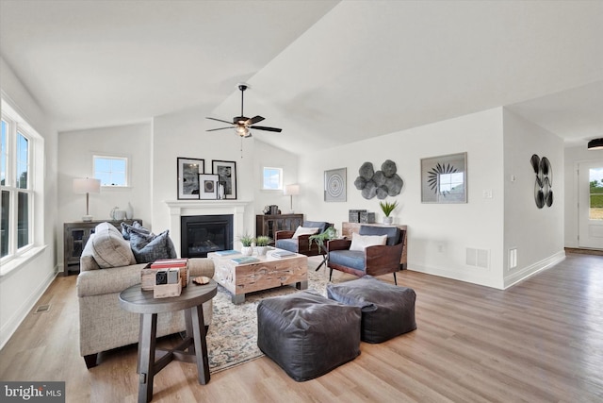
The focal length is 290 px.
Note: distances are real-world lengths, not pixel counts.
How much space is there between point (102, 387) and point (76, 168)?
14.8ft

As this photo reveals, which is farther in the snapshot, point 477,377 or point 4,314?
point 4,314

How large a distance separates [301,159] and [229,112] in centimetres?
253

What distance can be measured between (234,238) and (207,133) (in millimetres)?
2213

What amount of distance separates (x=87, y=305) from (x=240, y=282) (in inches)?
59.8

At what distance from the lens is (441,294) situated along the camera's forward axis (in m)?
3.65

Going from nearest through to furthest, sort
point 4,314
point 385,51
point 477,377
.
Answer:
point 477,377 < point 4,314 < point 385,51

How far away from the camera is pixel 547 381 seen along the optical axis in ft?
6.22

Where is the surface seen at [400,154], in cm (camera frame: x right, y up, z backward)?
(178, 84, -520)

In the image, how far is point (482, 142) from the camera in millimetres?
4113

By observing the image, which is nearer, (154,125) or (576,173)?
(154,125)

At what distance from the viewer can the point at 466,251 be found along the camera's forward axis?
426 centimetres

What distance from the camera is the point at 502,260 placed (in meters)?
3.91

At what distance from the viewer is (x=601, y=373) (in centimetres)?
200

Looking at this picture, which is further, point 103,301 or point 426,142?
point 426,142

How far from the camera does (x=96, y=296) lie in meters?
2.04

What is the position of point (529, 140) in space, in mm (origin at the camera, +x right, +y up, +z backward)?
(3540, 953, -4531)

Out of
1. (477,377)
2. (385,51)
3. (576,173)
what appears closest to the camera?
(477,377)

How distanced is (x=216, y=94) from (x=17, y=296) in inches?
132

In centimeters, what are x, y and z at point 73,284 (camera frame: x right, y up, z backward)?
(-321, -117, -411)

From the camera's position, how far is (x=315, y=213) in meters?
7.19

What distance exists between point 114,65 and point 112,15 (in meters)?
0.92

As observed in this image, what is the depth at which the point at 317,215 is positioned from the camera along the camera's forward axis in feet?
23.4
